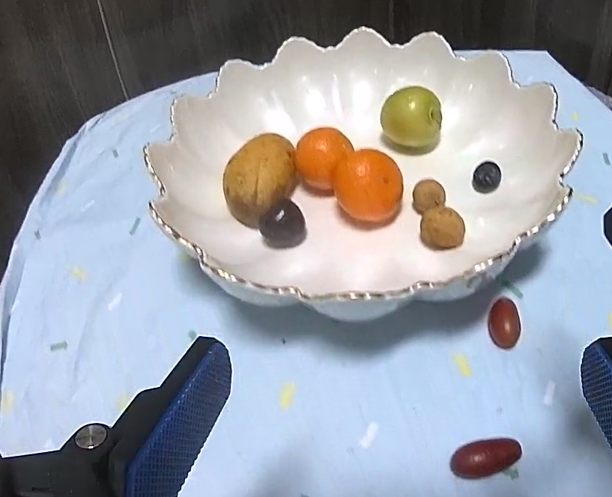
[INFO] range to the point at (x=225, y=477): 21cm
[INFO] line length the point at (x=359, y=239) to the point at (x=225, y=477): 17cm
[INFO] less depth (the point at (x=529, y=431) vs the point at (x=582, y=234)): The point at (x=529, y=431)
